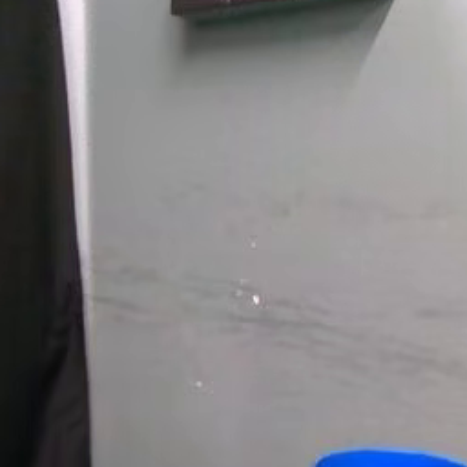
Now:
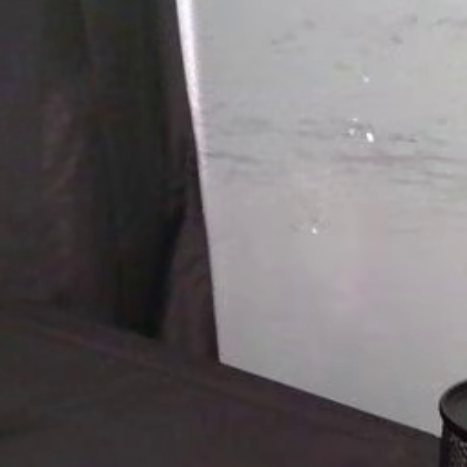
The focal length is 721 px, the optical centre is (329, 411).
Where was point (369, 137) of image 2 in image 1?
[255, 300]
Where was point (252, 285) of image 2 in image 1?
[131, 433]
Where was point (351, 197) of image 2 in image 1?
[235, 356]
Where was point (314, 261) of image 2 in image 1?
[196, 415]
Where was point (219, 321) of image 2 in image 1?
out of view
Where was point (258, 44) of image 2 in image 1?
[150, 200]
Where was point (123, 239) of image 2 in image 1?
out of view
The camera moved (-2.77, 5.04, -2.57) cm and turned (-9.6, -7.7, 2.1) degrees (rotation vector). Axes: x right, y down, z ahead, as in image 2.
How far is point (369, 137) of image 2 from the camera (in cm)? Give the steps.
Match in image 1: (255, 300)
Lens distortion: small
Without the rotation = (255, 300) rotated by (9.6, 7.7, -2.1) degrees = (345, 174)
Parallax in y = 174 − 137 = 37 px
Pixels from centre = 174 − 411 = -237 px
Depth = (focal length × move down − pixels from centre × move ahead) / parallax = (721 × 5.04 − (-237) × (-2.57)) / 37 = (3633.84 − 609.09) / 37 = 3024.75 / 37 = 81.8 cm
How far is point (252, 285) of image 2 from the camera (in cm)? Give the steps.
Match in image 1: (131, 433)
Lens distortion: small
Without the rotation = (131, 433) rotated by (9.6, 7.7, -2.1) degrees = (230, 318)
Parallax in y = 318 − 285 = 33 px
Pixels from centre = 318 − 411 = -93 px
Depth = (focal length × move down − pixels from centre × move ahead) / parallax = (721 × 5.04 − (-93) × (-2.57)) / 33 = (3633.84 − 239.01) / 33 = 3394.83 / 33 = 102.9 cm
